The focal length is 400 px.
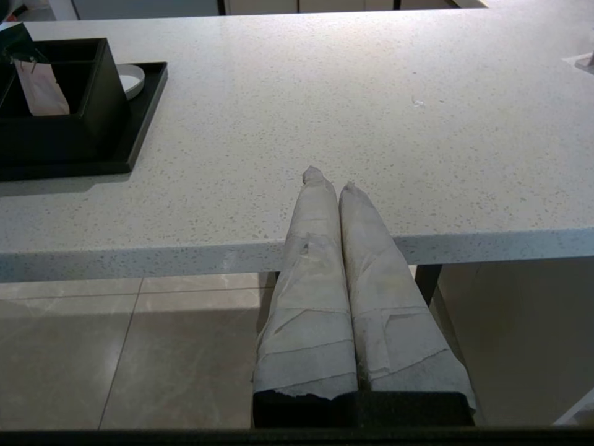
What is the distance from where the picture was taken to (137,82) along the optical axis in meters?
0.48

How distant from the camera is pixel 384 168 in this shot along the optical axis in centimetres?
37.5

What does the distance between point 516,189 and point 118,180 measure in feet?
1.21

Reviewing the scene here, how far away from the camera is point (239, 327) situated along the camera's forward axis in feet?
4.02

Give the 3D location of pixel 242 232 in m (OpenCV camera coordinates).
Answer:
(-0.045, 0.008, 0.331)

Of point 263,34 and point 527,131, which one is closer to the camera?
point 527,131

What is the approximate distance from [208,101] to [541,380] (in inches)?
30.85

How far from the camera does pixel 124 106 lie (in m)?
0.44

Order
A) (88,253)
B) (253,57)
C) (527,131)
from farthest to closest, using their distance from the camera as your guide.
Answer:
(253,57)
(527,131)
(88,253)

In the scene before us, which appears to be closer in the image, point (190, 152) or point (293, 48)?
point (190, 152)

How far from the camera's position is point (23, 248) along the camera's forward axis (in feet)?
1.07

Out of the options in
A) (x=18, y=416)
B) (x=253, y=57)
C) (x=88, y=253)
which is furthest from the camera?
(x=18, y=416)

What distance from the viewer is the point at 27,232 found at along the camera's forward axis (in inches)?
13.22

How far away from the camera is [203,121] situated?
433mm

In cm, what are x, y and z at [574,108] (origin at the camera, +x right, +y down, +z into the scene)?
(32.3, -13.3, 45.2)

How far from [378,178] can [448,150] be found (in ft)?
0.29

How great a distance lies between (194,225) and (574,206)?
333 millimetres

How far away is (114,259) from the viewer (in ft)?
1.08

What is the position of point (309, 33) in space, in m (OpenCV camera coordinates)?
(0.019, -0.290, 0.607)

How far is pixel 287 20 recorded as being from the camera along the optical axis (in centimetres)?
64.8

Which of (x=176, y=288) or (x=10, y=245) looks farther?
(x=176, y=288)

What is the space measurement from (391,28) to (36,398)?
4.106 ft

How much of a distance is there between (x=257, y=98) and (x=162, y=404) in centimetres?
92.9
